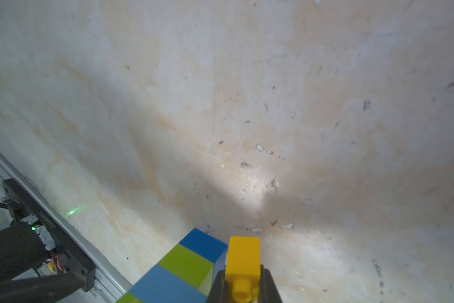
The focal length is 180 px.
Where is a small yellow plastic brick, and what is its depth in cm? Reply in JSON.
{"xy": [243, 256], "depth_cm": 8.0}
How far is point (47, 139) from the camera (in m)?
0.210
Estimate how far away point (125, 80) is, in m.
0.132
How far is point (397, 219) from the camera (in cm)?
8.6
